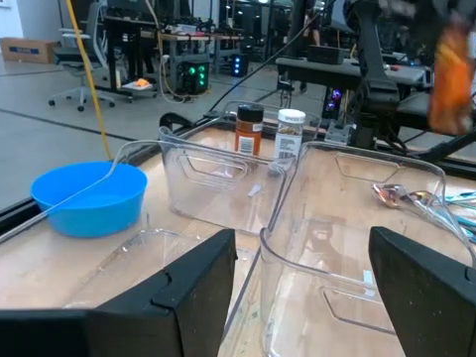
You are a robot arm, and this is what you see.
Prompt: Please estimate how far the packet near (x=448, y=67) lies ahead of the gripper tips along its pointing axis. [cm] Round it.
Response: 35 centimetres

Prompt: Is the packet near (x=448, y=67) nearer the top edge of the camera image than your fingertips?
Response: yes

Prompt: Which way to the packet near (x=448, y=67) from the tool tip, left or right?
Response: right

